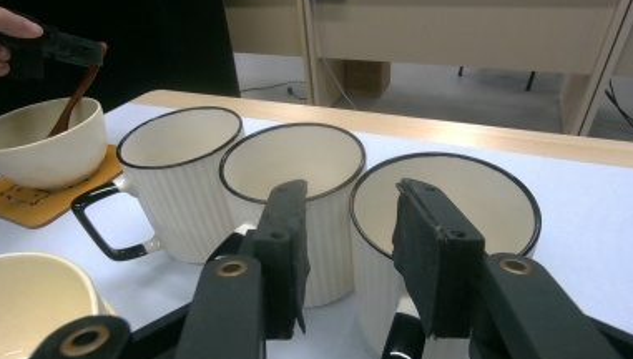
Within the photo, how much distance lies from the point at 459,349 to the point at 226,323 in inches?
6.00

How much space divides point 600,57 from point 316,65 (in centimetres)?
115.7

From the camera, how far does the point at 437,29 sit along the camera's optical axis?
4.804 feet

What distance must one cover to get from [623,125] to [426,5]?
1.072 m

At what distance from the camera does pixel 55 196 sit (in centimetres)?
37.4

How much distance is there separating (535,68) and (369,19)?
700 millimetres

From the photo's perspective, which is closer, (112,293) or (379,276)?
(379,276)

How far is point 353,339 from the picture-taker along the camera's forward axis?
0.219 meters

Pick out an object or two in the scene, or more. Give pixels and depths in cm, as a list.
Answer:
- mug (504, 215): 18.4 cm

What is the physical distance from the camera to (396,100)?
207.4 cm

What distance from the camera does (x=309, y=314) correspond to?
0.237 metres

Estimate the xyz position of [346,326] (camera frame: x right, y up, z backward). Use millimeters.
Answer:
(19, -94, -227)

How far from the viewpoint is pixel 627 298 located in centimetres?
22.3

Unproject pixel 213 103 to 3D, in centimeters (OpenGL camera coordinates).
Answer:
(-17.1, 12.5, -60.2)

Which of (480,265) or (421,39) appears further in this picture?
(421,39)

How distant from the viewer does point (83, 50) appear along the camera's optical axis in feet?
1.310

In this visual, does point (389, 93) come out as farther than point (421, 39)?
Yes

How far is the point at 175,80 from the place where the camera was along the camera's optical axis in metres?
1.574
